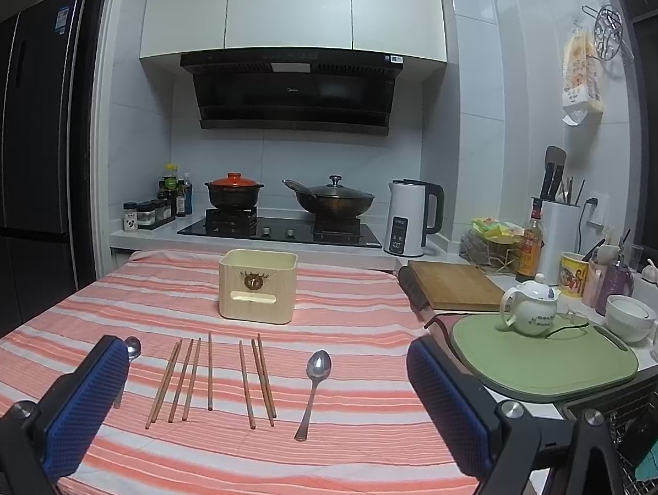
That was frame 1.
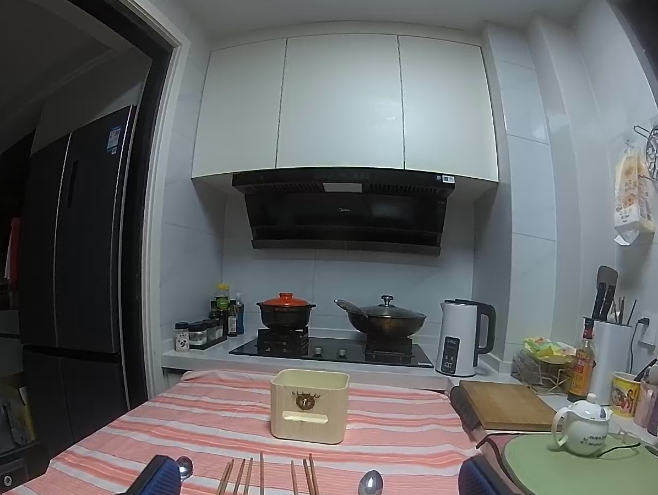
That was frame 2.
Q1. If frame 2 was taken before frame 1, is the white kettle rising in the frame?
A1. yes

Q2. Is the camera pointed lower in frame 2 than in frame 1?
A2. no

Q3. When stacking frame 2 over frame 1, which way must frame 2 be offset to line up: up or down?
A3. up

